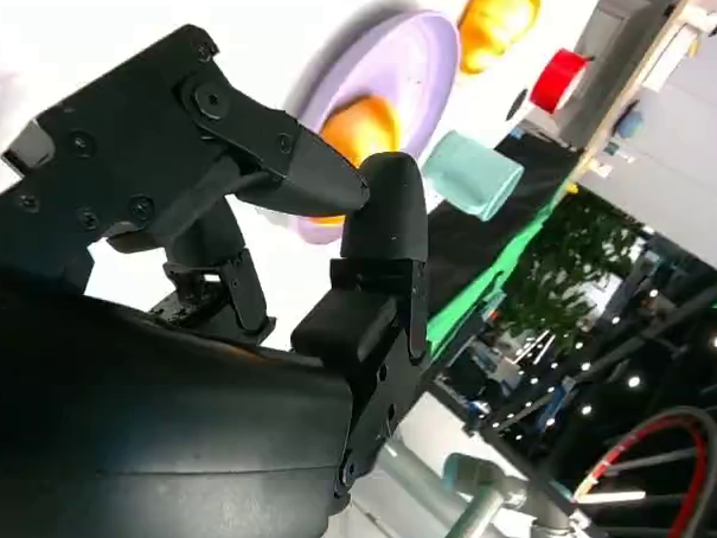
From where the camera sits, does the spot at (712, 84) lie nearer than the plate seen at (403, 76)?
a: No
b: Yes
a
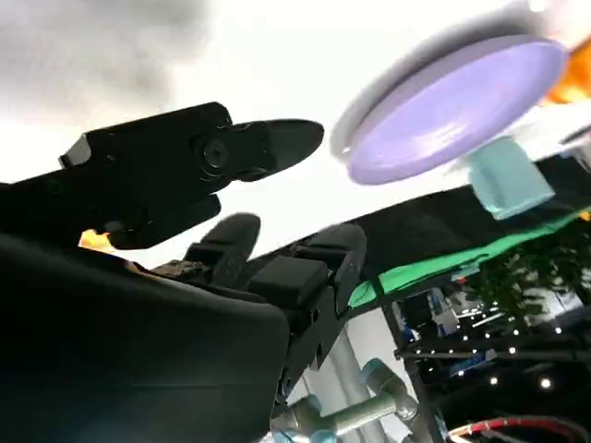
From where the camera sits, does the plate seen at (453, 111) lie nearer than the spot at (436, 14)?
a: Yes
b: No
b
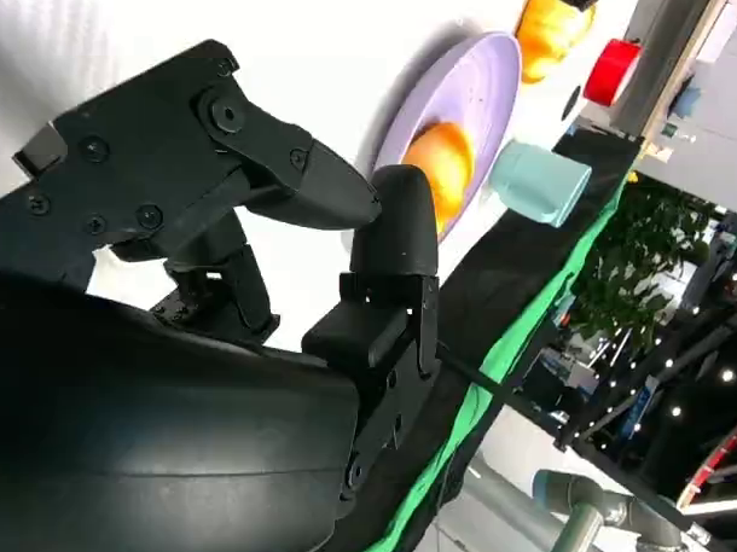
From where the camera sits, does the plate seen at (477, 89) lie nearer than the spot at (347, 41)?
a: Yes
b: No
b
